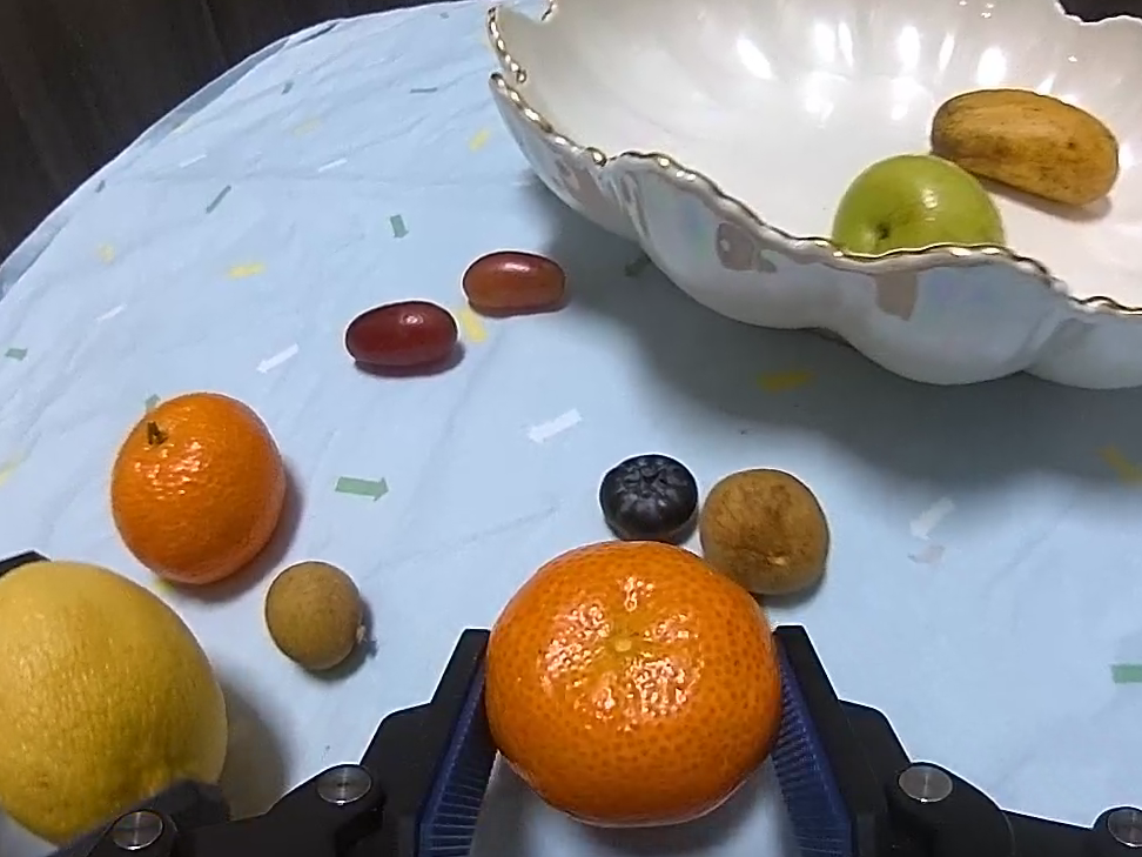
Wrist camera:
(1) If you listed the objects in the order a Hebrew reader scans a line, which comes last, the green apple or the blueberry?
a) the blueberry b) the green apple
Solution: a
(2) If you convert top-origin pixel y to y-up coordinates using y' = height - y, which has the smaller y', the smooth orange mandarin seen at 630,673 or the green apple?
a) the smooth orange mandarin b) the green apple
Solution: a
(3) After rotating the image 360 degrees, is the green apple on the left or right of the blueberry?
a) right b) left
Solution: a
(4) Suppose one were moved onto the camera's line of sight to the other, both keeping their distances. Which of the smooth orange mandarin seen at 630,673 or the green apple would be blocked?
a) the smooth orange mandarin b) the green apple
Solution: b
